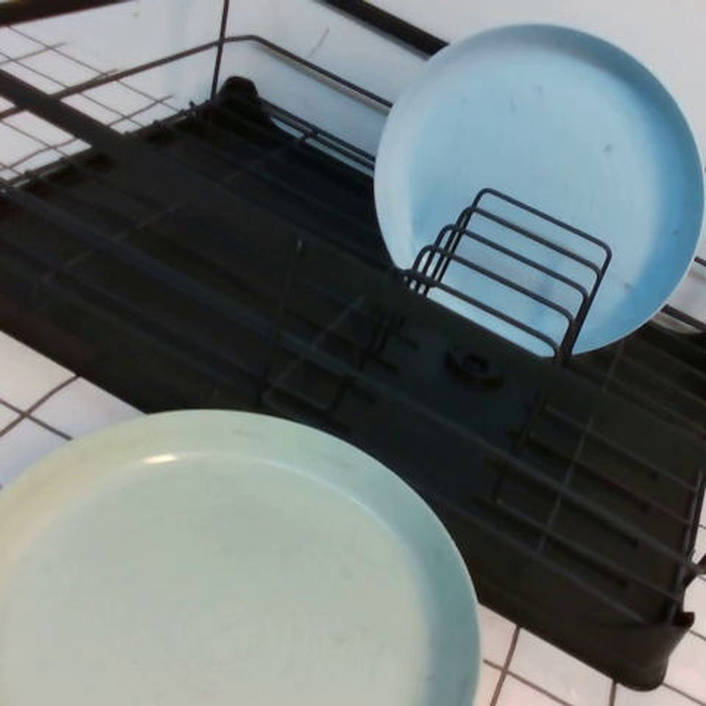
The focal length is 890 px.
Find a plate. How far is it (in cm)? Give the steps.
Position in the image: (542, 113)
Edge pixels: (393, 108), (692, 257)
Span in the image = √((692 - 393)² + (257 - 108)²) = 334 px
Actual span ≈ 19.0 cm
Distance from the camera = focal length × actual span / span in the image = 890 × 19.0 / 334 = 50.6 cm
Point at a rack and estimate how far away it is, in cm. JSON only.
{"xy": [191, 258], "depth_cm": 50.1}
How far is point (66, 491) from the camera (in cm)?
33.6
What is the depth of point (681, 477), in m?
0.507
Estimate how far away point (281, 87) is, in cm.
64.8
